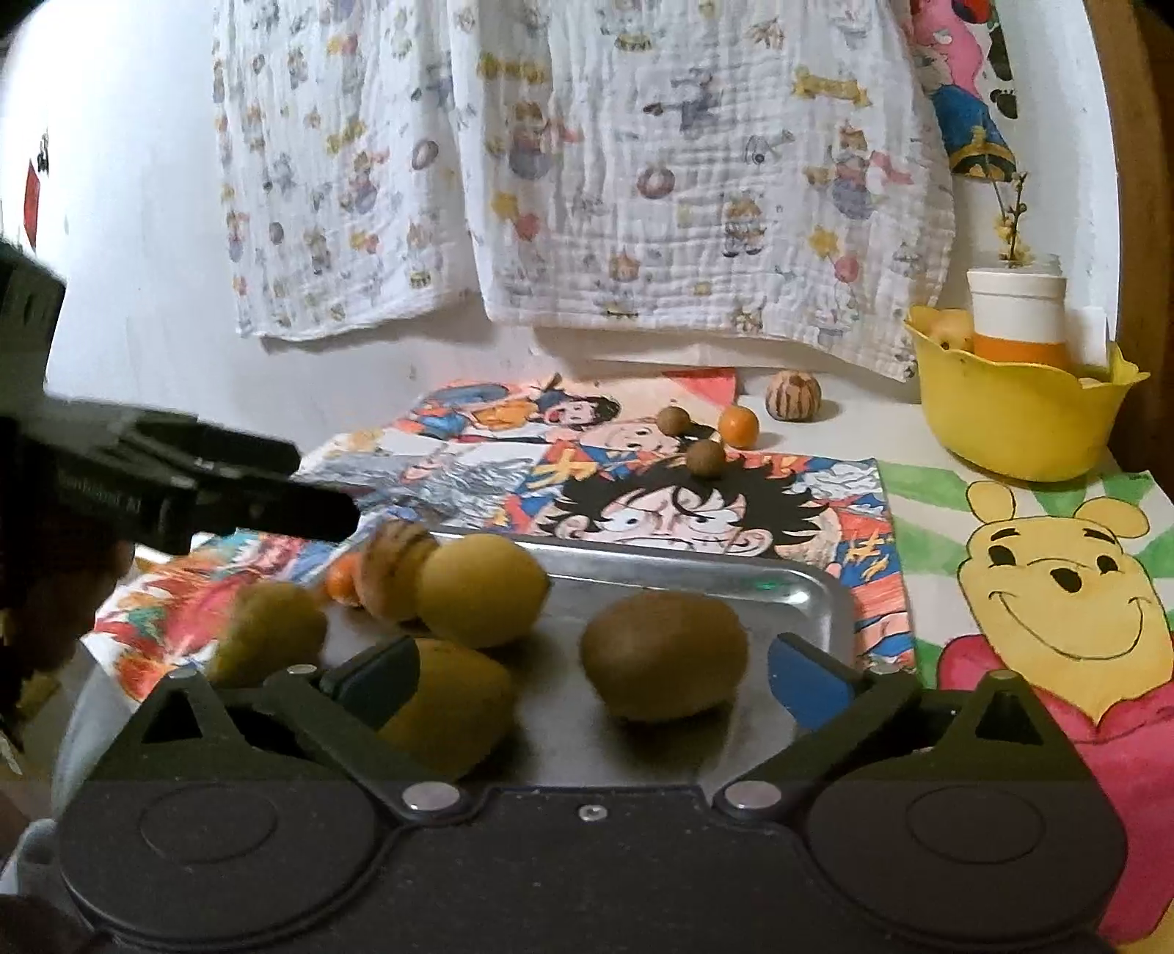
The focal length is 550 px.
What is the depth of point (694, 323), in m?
0.500
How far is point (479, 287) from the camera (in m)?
0.526
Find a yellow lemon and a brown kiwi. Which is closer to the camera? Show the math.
Yellow lemon: at (480, 587), depth ≈ 23.7 cm
Brown kiwi: at (664, 653), depth ≈ 18.7 cm
Depths: 18.7 < 23.7
Closer: brown kiwi
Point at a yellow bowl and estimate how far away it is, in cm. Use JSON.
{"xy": [1016, 411], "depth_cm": 27.9}
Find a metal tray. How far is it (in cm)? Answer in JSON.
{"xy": [800, 587], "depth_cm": 25.7}
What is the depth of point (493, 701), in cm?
18.4
